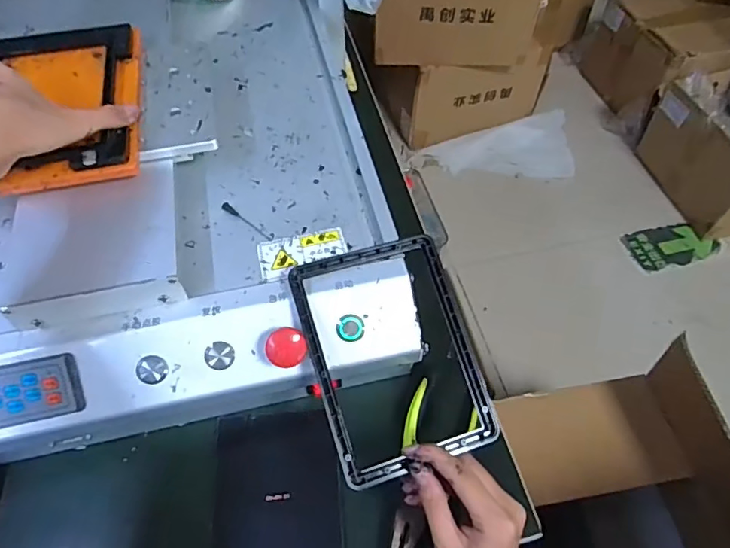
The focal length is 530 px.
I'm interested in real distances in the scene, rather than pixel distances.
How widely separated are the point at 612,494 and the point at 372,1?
2.420 feet

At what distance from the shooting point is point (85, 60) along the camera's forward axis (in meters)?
0.49

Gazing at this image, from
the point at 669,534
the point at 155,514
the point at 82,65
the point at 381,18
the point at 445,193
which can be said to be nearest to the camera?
the point at 155,514

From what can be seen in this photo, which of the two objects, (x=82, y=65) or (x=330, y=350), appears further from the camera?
(x=82, y=65)

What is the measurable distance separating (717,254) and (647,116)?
479mm

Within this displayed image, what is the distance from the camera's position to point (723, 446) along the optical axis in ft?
2.08

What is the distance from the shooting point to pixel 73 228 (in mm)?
398

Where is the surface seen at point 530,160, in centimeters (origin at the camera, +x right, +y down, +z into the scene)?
(55.4, -37.8, 175.5)

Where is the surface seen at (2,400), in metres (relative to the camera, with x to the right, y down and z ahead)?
(-0.257, 0.089, 0.373)

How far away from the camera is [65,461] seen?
0.45 metres

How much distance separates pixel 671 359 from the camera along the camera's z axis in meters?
0.74

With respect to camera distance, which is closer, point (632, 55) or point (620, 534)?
point (620, 534)

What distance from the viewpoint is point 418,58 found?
1.51 metres

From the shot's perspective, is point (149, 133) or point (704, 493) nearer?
point (149, 133)

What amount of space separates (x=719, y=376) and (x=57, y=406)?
143.6cm

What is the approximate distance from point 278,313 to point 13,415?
200 millimetres

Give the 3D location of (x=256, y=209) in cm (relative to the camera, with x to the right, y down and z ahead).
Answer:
(-9.3, -5.5, 44.8)

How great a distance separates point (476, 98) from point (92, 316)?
1515mm

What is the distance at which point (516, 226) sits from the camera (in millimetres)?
1700

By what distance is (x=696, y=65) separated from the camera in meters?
1.56

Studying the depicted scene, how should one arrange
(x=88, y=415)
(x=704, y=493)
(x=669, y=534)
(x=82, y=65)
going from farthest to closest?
1. (x=669, y=534)
2. (x=704, y=493)
3. (x=82, y=65)
4. (x=88, y=415)

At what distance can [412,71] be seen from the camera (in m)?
1.64

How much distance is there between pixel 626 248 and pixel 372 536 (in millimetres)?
1412
